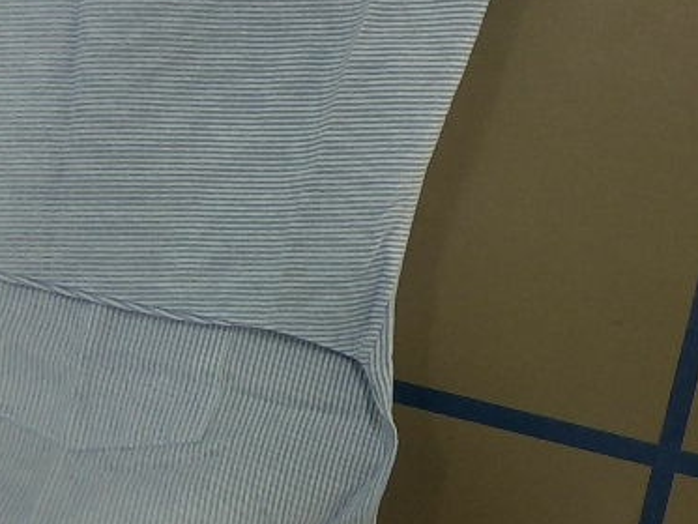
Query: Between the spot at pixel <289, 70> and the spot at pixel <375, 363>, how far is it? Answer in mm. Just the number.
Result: 134
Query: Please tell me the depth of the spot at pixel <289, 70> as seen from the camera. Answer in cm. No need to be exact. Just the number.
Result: 38
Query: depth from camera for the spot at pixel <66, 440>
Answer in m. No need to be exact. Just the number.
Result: 0.38
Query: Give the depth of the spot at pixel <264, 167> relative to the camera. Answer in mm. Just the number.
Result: 380
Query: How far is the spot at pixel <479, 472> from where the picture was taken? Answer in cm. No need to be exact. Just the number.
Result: 38
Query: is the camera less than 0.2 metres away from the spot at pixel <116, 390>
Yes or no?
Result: No
